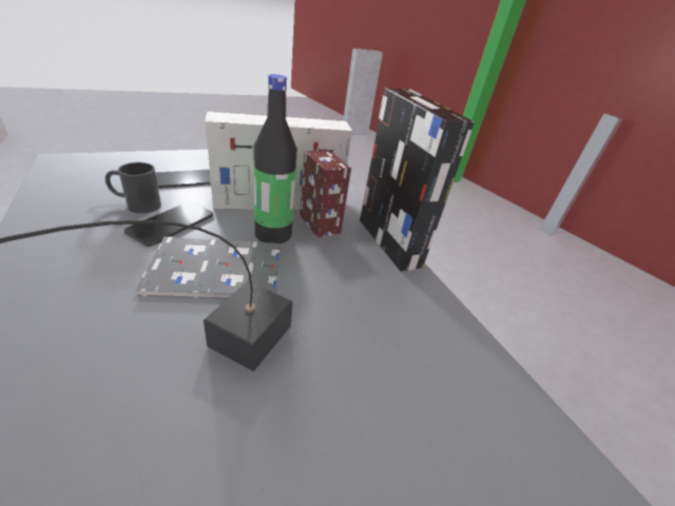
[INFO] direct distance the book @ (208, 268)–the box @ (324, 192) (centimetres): 25.5
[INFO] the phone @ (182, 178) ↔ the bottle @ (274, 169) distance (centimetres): 36.7
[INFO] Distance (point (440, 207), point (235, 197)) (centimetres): 43.6
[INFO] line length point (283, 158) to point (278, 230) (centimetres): 14.6
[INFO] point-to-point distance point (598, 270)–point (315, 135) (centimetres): 249.7
